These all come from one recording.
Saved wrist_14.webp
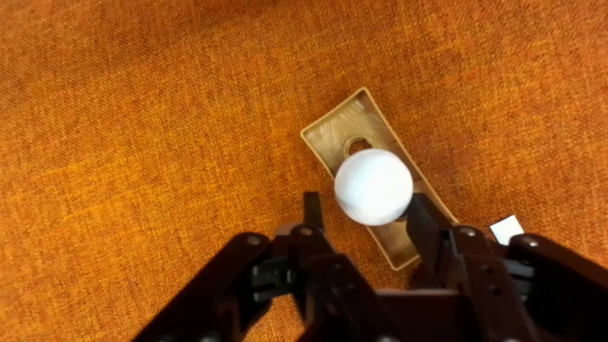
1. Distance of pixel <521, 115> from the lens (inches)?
Pixel <521, 115> sits 7.2 inches from the camera.
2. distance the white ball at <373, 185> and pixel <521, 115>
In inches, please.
Pixel <521, 115> lies at a distance from the white ball at <373, 185> of about 3.7 inches.
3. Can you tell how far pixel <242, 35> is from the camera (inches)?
In camera coordinates, pixel <242, 35> has a depth of 7.6 inches.
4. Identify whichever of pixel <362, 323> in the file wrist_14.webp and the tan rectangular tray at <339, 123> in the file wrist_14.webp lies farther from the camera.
Of the pair pixel <362, 323> in the file wrist_14.webp and the tan rectangular tray at <339, 123> in the file wrist_14.webp, the one farther out is the tan rectangular tray at <339, 123> in the file wrist_14.webp.
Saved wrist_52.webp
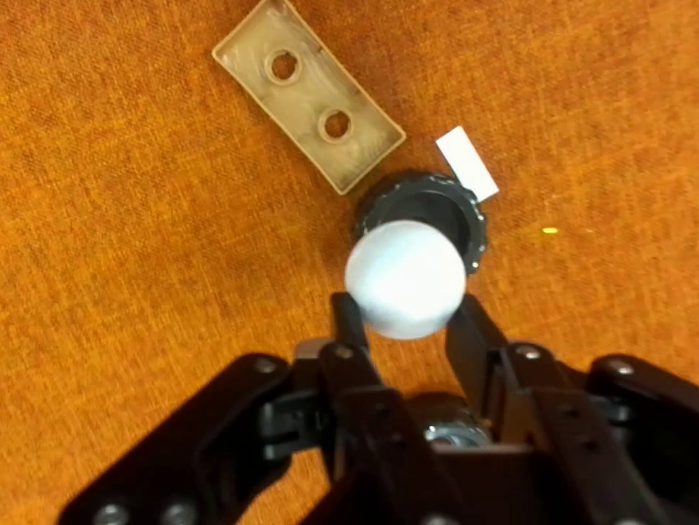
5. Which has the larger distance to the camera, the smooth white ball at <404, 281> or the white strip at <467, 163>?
Between the smooth white ball at <404, 281> and the white strip at <467, 163>, the greater distance from the camera belongs to the white strip.
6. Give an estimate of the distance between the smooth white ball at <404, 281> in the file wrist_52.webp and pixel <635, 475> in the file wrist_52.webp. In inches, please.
Measured in 3D, the distance from the smooth white ball at <404, 281> in the file wrist_52.webp to pixel <635, 475> in the file wrist_52.webp is 3.2 inches.
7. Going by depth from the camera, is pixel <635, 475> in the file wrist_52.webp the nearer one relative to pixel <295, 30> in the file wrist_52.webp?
yes
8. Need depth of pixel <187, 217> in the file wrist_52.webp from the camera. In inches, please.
Pixel <187, 217> in the file wrist_52.webp appears at a camera distance of 10.3 inches.
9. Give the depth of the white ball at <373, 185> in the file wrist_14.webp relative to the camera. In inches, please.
The range from the camera to the white ball at <373, 185> in the file wrist_14.webp is 6.2 inches.
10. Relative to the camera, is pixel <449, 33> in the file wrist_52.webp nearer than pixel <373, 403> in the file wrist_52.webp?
no
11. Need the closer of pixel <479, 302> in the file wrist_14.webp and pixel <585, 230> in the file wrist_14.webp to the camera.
The nearer to the camera, of pixel <479, 302> in the file wrist_14.webp and pixel <585, 230> in the file wrist_14.webp, is pixel <479, 302> in the file wrist_14.webp.
